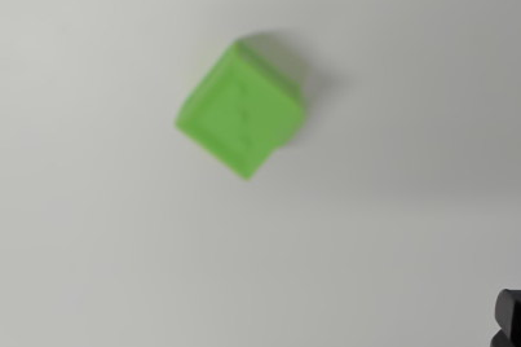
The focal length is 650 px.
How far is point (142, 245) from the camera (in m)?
0.446
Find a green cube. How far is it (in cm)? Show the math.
Pixel: (244, 109)
Endpoints: (203, 78), (284, 144)
Size in the image = √((284 − 203)² + (144 − 78)²) = 104 px
True size ≈ 6.0 cm
Depth = focal length × true size / size in the image = 650 × 6.0 / 104 = 37.5 cm
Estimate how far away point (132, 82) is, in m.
0.415
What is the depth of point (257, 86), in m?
0.365
